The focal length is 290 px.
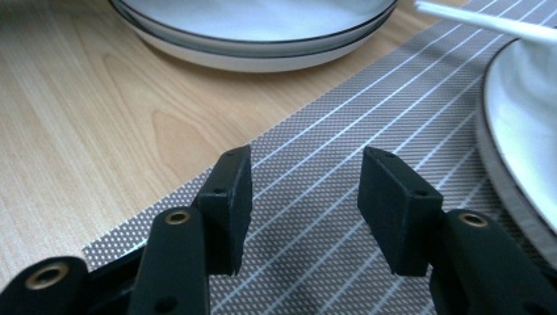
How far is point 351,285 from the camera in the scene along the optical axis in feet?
0.36

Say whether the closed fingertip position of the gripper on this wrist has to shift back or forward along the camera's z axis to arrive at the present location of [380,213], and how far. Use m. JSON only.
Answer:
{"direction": "back", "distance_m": 0.030}

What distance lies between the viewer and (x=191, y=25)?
17.8 cm

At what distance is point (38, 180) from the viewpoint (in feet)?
0.41

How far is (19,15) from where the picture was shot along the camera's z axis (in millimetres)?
189

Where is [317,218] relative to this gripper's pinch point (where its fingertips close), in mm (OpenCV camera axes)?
(8, 20, 11)

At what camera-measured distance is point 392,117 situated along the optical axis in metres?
0.16

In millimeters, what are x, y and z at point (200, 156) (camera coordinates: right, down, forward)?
(-37, 0, 137)

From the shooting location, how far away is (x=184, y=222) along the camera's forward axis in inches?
2.53

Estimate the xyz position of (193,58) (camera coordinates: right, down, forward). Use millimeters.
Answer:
(-41, -48, 139)

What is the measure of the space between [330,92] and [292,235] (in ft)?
0.29

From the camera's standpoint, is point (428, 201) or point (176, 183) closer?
point (428, 201)

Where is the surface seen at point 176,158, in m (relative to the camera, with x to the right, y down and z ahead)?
(-0.048, 0.001, 0.136)

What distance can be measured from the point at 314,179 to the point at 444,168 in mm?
66

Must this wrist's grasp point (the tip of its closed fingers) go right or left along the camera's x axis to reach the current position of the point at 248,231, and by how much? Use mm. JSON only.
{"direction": "left", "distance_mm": 21}

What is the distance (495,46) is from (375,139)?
0.435 feet

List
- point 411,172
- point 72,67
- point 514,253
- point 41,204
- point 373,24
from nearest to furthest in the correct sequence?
point 514,253, point 411,172, point 41,204, point 373,24, point 72,67

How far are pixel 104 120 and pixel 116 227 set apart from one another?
0.06 meters

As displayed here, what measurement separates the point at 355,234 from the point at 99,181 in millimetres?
115

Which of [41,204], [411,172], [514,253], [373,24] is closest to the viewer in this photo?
[514,253]

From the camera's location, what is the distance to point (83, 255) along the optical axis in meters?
0.11

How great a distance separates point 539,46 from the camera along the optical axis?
0.502 ft

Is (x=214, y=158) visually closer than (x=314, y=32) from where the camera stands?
Yes

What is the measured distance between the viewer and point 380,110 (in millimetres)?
159

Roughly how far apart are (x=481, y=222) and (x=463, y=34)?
7.65 inches

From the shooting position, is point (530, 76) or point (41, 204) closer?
point (41, 204)

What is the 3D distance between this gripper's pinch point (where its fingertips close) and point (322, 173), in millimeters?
26
